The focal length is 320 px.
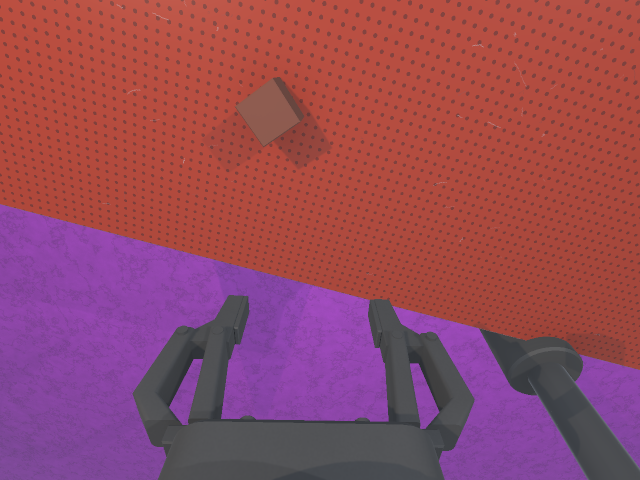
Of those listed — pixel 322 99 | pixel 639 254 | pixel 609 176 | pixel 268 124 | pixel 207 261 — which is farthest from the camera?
pixel 207 261

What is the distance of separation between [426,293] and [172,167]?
0.313 meters

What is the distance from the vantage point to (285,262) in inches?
14.50

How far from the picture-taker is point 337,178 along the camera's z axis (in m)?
0.318

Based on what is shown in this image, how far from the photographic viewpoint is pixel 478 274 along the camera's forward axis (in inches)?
14.33

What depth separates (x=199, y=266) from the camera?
4.985ft

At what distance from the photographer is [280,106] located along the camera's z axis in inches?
9.98

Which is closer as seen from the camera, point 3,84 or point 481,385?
point 3,84

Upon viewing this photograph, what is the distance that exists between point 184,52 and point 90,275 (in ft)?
5.530

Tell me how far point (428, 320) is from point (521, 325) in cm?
128.8

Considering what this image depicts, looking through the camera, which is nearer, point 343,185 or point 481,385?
point 343,185

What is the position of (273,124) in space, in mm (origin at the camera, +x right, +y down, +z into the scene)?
(-38, -94, 260)

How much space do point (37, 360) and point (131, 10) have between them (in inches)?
94.70

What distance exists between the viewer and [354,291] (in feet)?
1.258

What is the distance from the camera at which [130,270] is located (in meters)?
1.549

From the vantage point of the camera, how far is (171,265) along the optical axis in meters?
1.524

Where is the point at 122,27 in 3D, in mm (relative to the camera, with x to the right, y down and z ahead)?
(-164, -177, 266)
